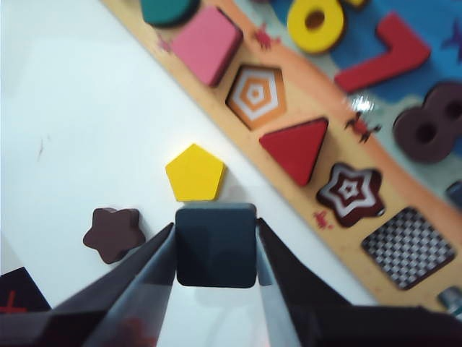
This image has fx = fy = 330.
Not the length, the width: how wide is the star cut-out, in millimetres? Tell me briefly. Just about 32mm.
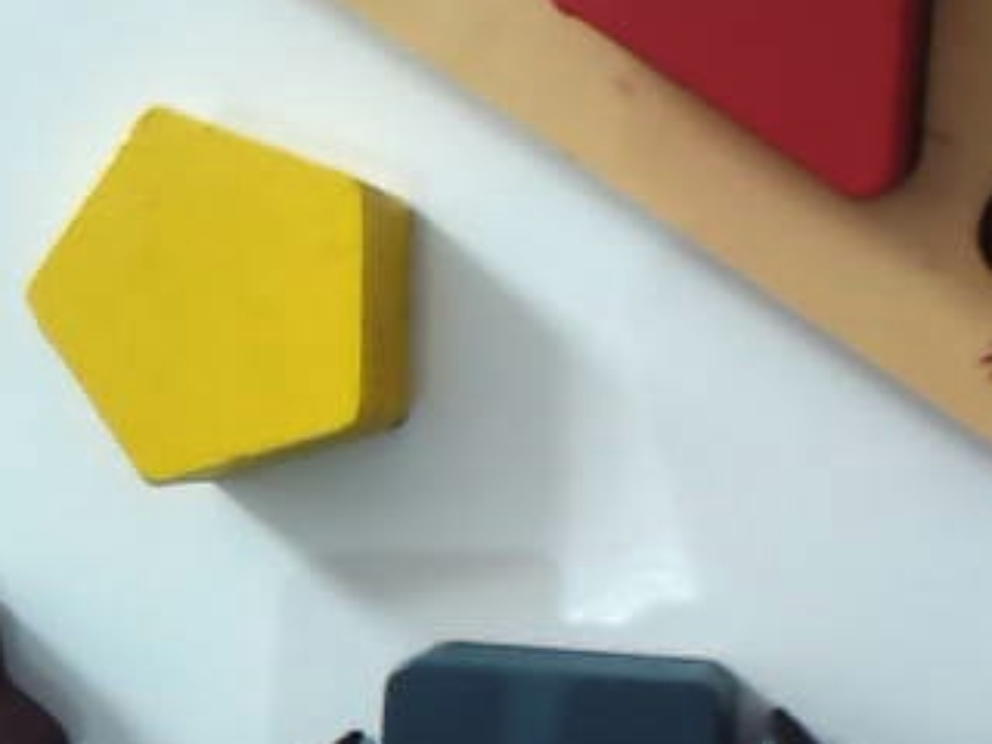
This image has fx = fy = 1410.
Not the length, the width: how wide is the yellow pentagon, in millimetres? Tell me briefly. Just about 35mm.
